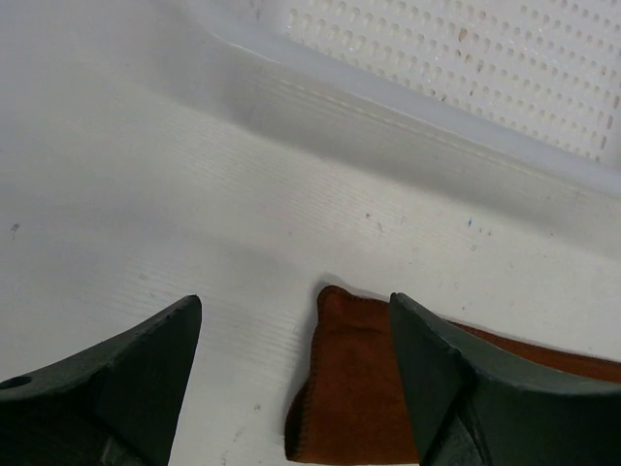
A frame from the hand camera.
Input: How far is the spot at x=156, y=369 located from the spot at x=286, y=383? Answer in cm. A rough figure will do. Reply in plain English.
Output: Estimated: 18 cm.
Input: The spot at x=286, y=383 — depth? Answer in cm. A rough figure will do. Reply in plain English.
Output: Roughly 26 cm from the viewpoint.
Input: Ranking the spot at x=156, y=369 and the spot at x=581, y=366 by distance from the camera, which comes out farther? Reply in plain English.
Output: It would be the spot at x=581, y=366.
